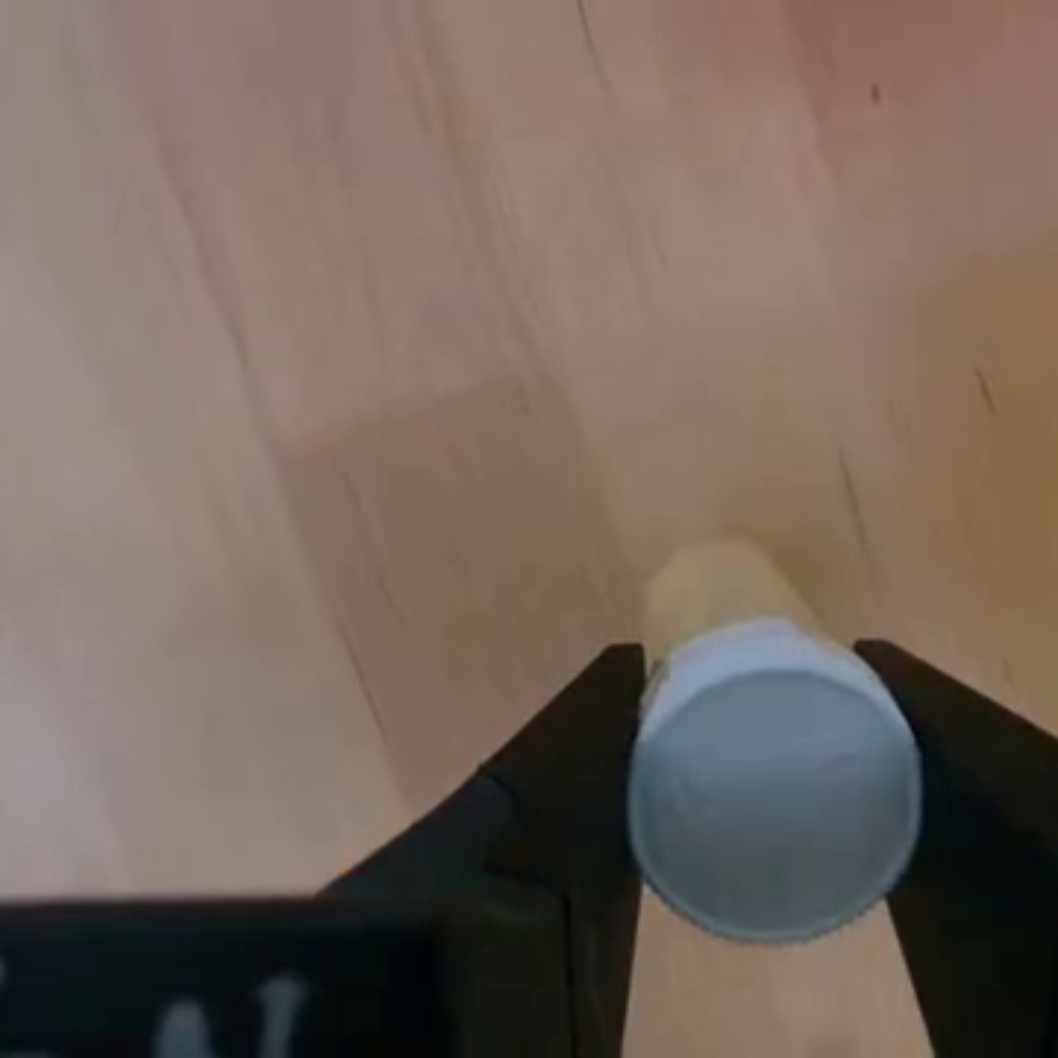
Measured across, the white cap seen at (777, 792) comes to 25 millimeters.
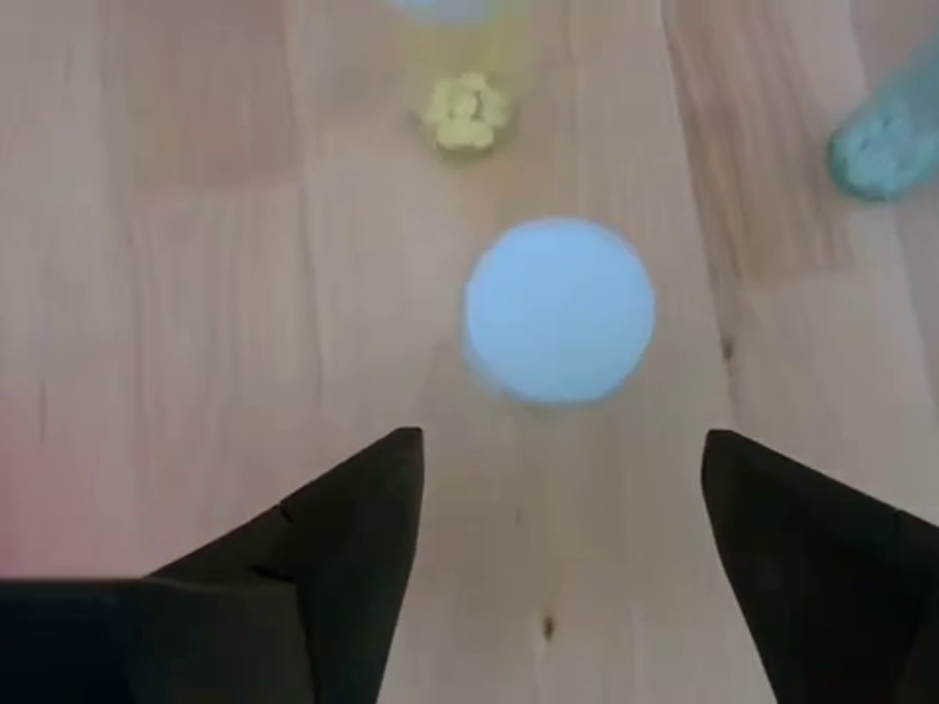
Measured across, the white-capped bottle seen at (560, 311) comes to 26 millimeters.
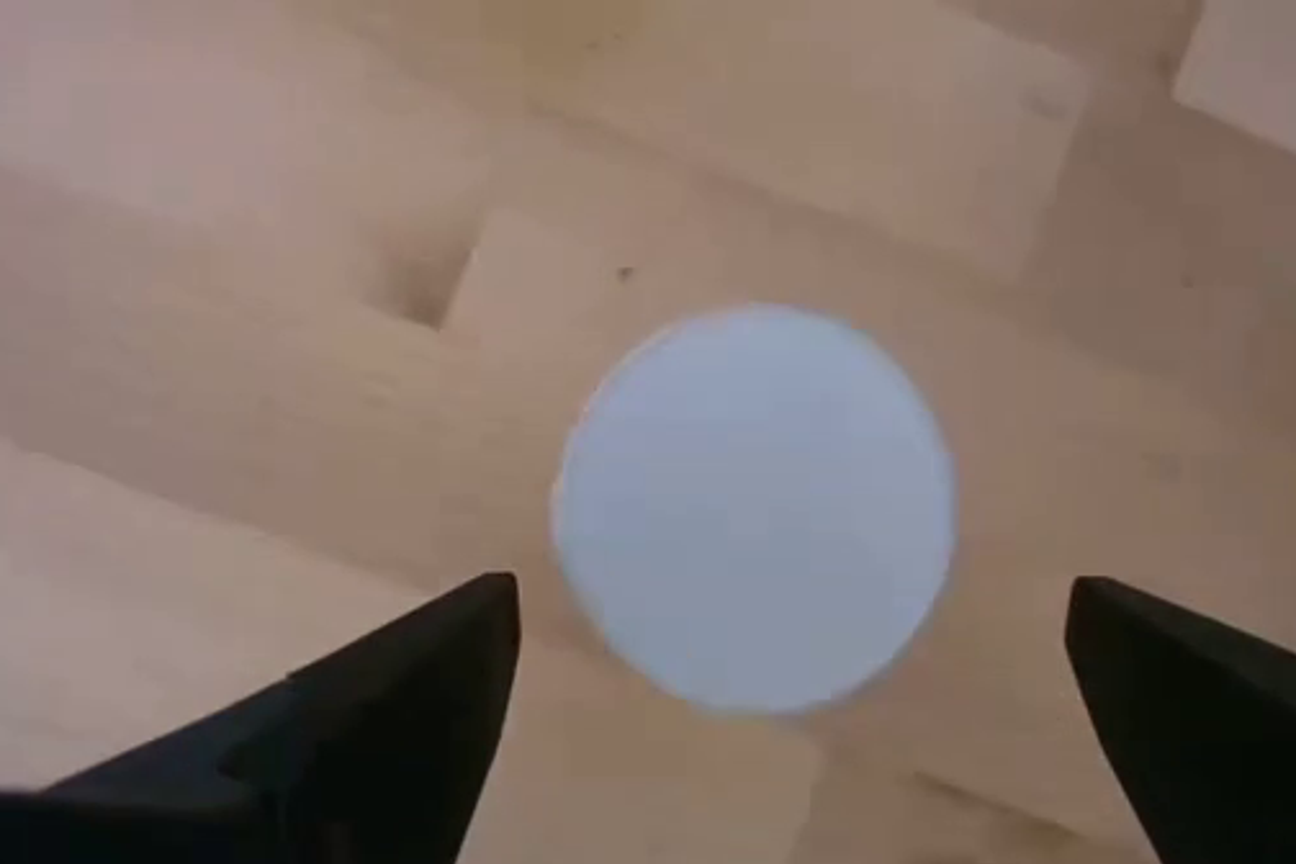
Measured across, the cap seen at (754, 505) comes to 44 millimeters.
